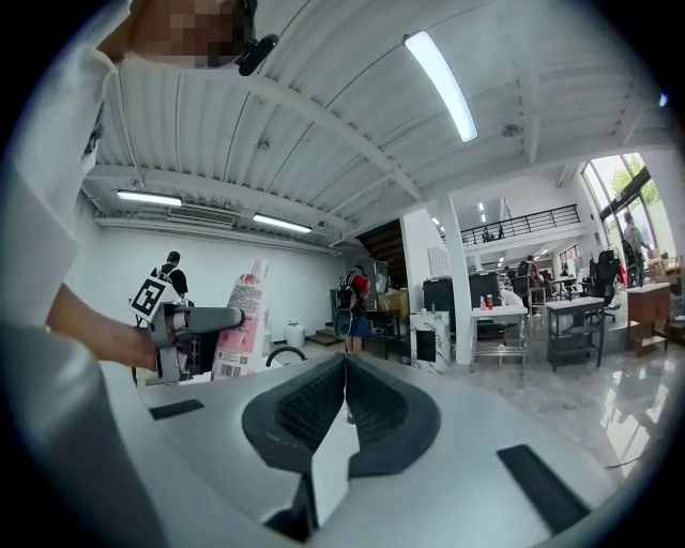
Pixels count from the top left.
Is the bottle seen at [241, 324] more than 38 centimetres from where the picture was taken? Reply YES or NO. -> NO.
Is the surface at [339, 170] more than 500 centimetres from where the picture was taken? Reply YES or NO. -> NO.
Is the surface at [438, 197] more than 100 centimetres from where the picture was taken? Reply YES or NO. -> YES.
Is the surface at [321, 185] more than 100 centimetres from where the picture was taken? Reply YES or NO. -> YES.
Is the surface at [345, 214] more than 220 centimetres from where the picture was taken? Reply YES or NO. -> YES.
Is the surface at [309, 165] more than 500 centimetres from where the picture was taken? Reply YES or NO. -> NO.
